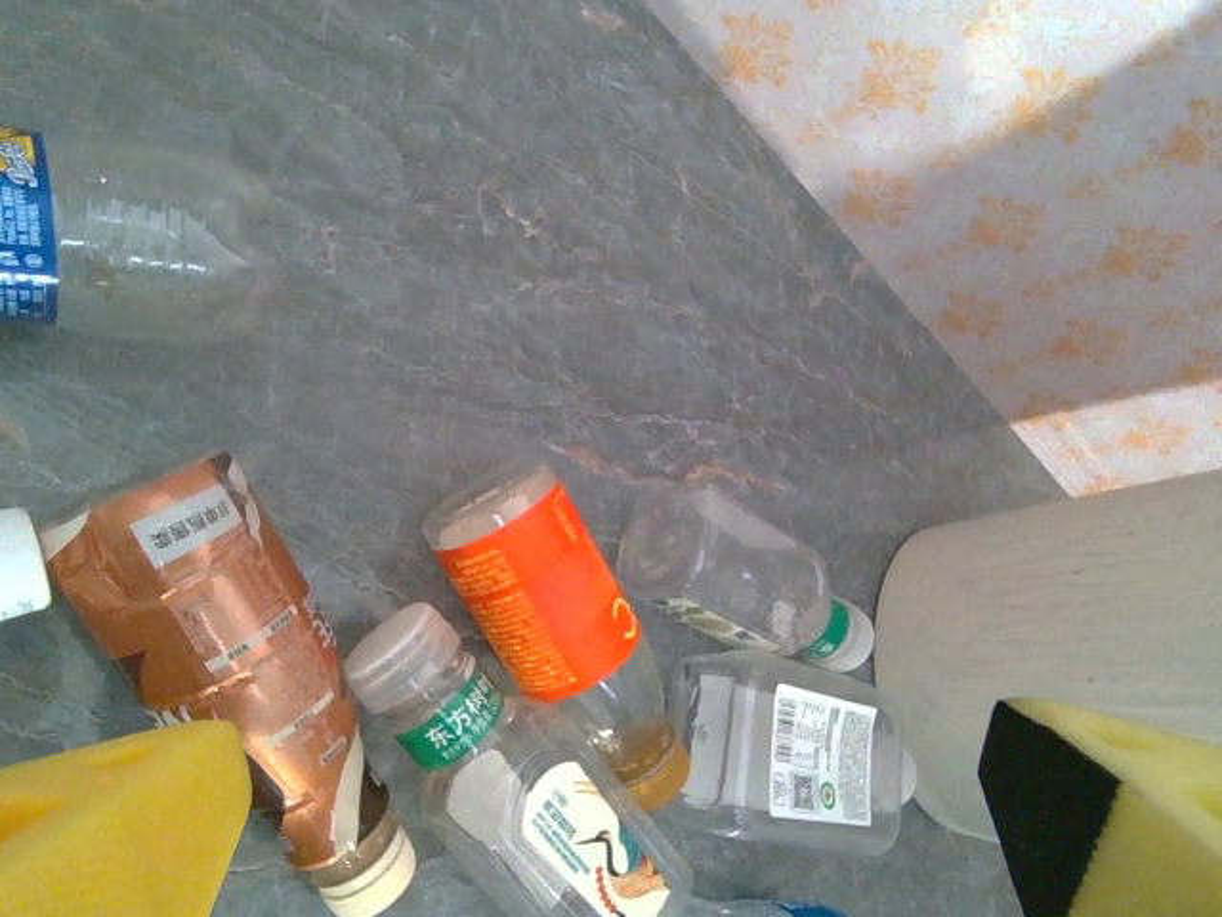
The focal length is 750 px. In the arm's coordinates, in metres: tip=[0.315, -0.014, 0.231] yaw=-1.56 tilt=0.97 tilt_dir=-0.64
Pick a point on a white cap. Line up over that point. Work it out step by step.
White cap: pixel (35, 600)
Where the gripper would land: (241, 697)
Offset right in the image: about -0.052 m
Offset up in the image: about 0.027 m
Image right, in the arm's axes = (cos(yaw), sin(yaw)) = (cos(-1.56), sin(-1.56)) = (0.011, -1.000)
Image up, in the arm's axes = (-sin(yaw), cos(yaw)) = (1.000, 0.011)
Move = offset right * image right + offset up * image up = -0.052 * (0.011, -1.000) + 0.027 * (1.000, 0.011) = (0.026, 0.052) m
Target = tip + move = (0.315, -0.014) + (0.026, 0.052) = (0.341, 0.038) m
Distance to move = sqrt(0.026^2 + 0.052^2) = 0.058 m
Lined up to begin with (within 0.02 m)? 0.058 >= 0.02, so no
